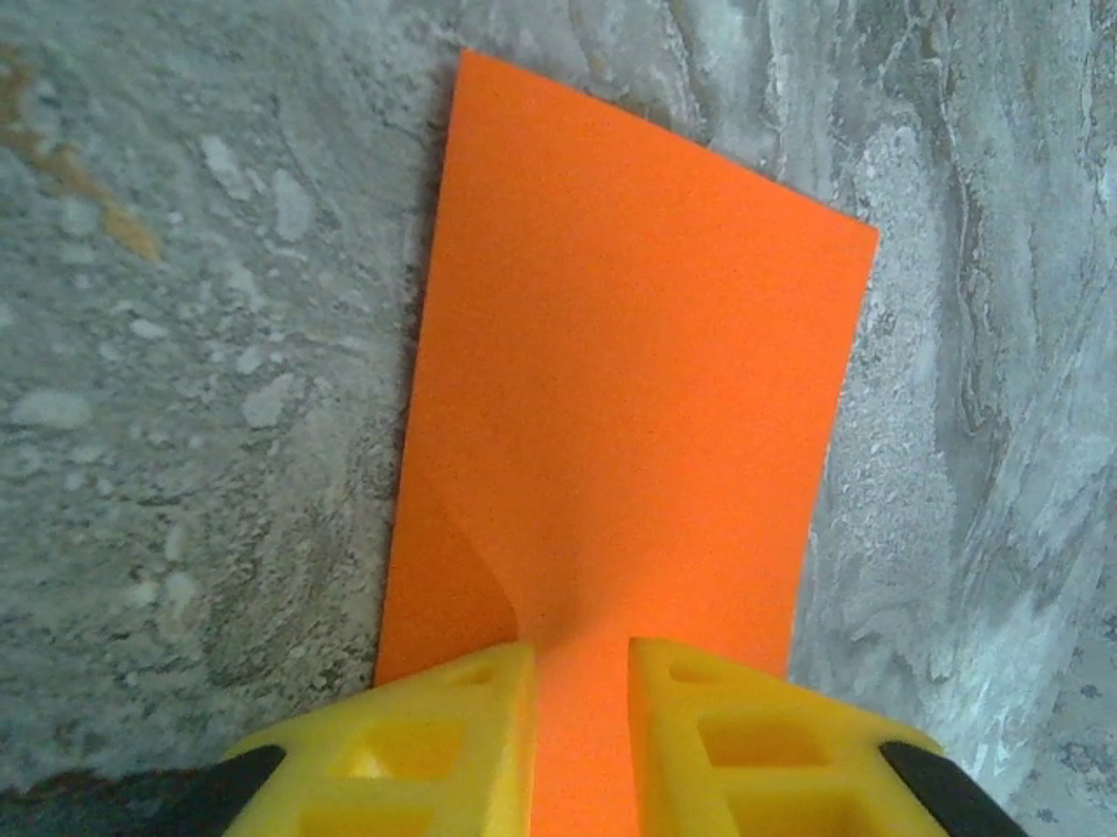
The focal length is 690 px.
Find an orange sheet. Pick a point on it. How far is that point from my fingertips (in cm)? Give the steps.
Where the fingertips would meet: pixel (576, 676), depth ≈ 9.3 cm
Orange sheet: pixel (641, 309), depth ≈ 8.9 cm
Forward = object depth - fingertip depth = 8.9 - 9.3 = -0.4 cm
Right of the fingertips ≈ 0.8 cm
Down from the fingertips ≈ -4.9 cm
Straight-line distance = √(forward² + right² + down²) = √((-0.4)² + 0.8² + (-4.9)²) = 5.0 cm
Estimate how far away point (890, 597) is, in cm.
19.3
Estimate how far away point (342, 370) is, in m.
0.065
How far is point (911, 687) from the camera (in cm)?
23.3
